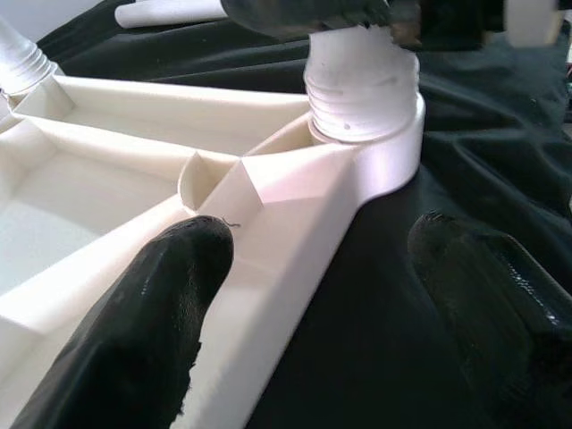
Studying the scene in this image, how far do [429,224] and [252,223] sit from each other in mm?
105

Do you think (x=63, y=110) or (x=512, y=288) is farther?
(x=63, y=110)

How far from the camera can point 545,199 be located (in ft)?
0.576

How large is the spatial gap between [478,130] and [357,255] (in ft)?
0.347

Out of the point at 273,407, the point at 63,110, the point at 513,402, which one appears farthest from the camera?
the point at 63,110

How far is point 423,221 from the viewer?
0.319ft

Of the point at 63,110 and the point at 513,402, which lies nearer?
the point at 513,402

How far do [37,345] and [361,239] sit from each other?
16.9 centimetres

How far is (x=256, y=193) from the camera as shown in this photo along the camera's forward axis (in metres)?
0.193

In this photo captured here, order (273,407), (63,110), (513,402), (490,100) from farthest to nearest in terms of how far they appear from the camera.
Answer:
(63,110) → (490,100) → (273,407) → (513,402)

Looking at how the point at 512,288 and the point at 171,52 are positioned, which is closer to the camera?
the point at 512,288

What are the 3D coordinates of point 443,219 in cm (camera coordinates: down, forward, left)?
(0.2, 8.8, -3.7)

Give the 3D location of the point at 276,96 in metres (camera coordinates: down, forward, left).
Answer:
(-0.073, 0.228, 0.009)

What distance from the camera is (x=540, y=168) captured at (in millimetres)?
187

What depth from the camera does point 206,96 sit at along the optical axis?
254 mm

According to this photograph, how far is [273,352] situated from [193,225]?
0.292 ft

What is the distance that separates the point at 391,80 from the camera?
15.5 cm

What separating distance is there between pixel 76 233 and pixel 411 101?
0.210 metres

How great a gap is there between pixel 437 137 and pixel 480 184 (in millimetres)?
42

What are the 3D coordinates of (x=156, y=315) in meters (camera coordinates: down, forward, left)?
(0.017, 0.062, 0.023)

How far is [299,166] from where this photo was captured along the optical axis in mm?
182

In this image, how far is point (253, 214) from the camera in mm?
186

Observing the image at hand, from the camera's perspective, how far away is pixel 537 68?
23.2 cm
